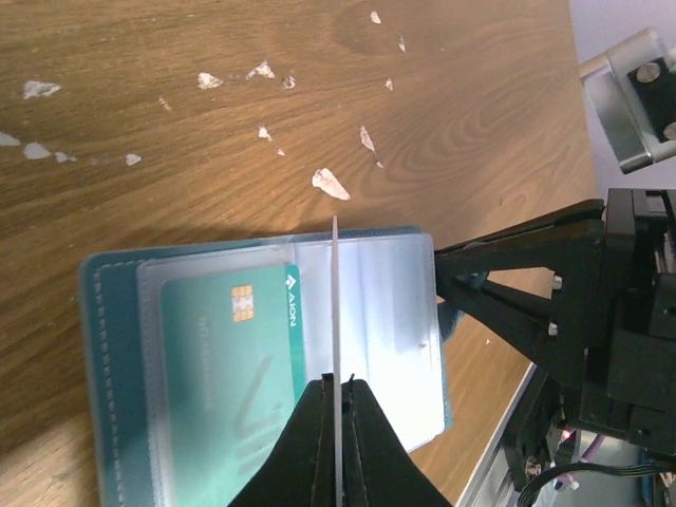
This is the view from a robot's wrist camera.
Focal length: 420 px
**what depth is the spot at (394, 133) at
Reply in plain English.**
I'd estimate 21.0 cm.

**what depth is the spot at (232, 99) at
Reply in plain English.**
I'd estimate 14.5 cm.

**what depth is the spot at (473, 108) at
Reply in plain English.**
I'd estimate 27.1 cm.

